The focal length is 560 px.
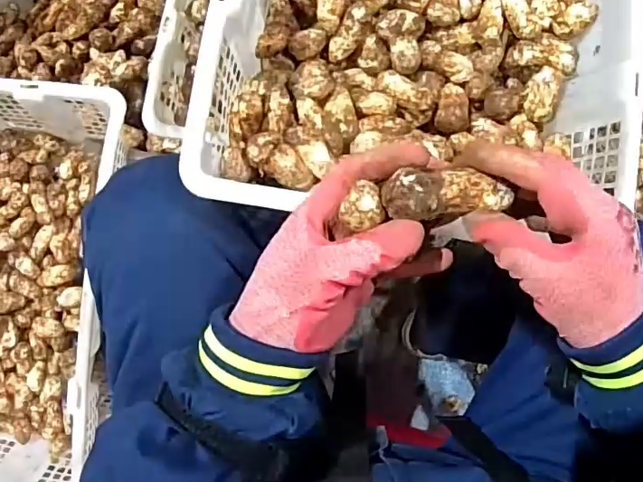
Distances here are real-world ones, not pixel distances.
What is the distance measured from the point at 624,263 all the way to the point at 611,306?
2.3 cm

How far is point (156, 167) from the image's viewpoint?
0.41m

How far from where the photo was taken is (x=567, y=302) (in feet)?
0.88

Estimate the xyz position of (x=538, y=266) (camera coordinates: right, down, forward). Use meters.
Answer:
(0.112, 0.012, 0.273)

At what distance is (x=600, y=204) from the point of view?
0.26m

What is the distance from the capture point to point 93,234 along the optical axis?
409 millimetres

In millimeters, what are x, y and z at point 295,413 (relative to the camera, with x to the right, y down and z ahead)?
(-16, 97, 306)

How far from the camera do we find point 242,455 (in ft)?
0.97

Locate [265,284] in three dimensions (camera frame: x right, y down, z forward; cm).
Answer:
(-3.0, 2.3, 30.0)

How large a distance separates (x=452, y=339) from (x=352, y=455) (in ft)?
1.14

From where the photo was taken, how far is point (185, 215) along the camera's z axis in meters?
0.40

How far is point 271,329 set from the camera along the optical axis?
0.30 metres

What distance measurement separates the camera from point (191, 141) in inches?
14.84

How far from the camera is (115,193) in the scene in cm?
40.3
